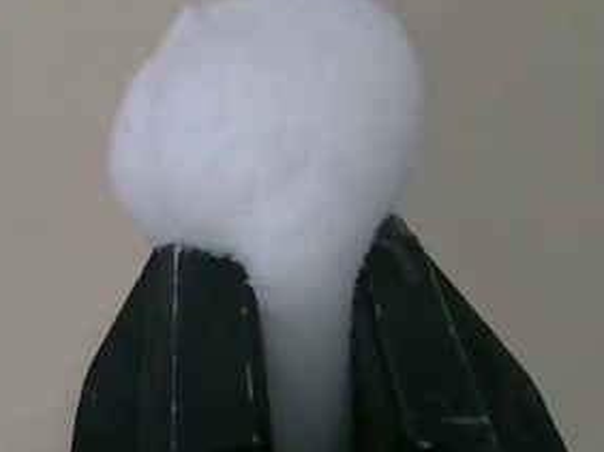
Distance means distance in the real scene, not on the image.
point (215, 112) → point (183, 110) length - 0.3 centimetres
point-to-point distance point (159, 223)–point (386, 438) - 2.7 centimetres
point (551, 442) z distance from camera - 6.8 centimetres
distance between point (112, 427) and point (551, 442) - 3.3 centimetres
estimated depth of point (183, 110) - 7.6 centimetres
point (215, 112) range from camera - 7.5 centimetres
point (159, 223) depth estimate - 7.7 centimetres
